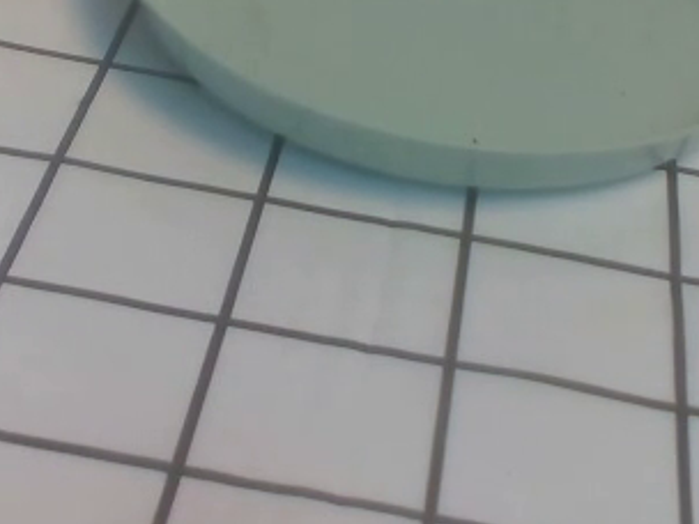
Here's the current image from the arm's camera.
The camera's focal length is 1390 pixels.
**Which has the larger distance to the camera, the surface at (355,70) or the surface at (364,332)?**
The surface at (355,70)

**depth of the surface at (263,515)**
About 26.9cm

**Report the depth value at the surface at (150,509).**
About 26.7cm

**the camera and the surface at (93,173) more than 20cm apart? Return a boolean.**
True

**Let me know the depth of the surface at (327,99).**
About 36.1cm

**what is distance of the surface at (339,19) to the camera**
About 38.6cm

